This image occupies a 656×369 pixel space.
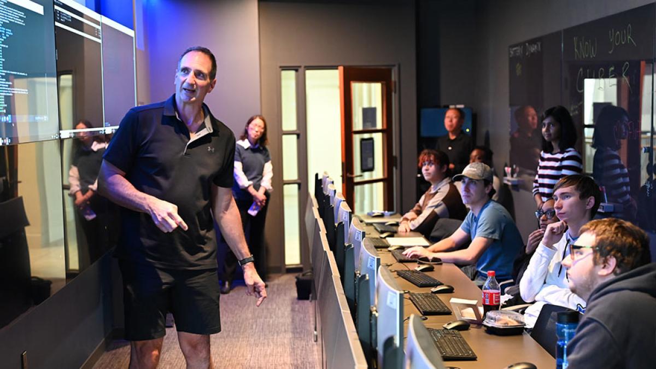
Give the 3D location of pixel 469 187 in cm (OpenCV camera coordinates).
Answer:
(90, 2, 477)

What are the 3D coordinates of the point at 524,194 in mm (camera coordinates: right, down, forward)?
(1946, 103, 7398)

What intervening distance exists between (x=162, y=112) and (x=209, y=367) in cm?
114

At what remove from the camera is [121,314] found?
5.38m

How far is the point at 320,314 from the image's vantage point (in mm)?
3750

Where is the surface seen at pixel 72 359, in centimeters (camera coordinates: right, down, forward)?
(-150, 103, 440)

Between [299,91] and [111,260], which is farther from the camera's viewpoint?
[299,91]

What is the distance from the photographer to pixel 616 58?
532 centimetres

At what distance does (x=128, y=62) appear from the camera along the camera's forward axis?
549 cm

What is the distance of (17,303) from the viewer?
10.5 ft

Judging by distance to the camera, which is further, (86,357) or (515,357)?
(86,357)

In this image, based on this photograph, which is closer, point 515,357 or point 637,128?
point 515,357

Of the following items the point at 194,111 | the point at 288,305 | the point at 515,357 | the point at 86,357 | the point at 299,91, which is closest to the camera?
the point at 515,357

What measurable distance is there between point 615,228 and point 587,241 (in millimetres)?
91

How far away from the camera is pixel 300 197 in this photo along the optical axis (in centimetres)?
805

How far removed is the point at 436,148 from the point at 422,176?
0.40 metres

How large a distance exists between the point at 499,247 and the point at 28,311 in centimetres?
275

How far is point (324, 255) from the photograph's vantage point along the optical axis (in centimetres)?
362

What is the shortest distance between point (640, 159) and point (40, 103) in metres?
3.68

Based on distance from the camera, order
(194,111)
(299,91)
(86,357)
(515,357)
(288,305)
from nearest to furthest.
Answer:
(515,357)
(194,111)
(86,357)
(288,305)
(299,91)

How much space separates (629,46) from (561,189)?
6.42 ft

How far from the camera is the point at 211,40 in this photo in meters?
7.55

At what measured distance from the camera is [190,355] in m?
3.29
